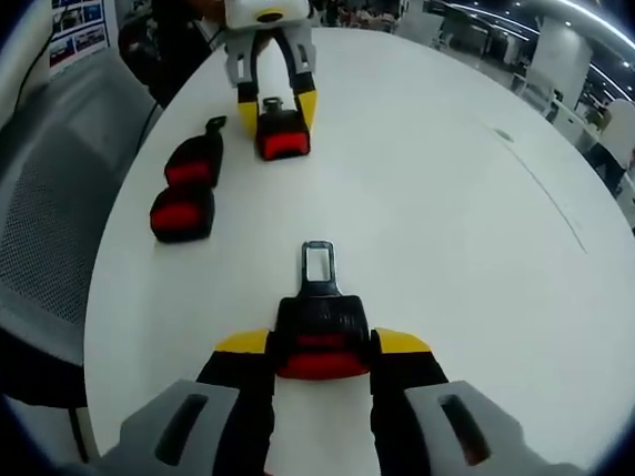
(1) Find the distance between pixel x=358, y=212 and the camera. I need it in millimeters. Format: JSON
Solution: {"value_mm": 199}
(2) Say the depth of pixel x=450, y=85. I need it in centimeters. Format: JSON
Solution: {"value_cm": 42.4}
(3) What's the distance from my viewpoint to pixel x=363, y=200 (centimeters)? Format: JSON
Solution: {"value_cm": 20.8}
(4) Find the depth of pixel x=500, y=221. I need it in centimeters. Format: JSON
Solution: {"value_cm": 20.3}
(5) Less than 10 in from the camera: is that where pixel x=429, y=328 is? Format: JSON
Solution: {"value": true}
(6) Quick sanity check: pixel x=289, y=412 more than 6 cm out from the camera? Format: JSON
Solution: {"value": true}
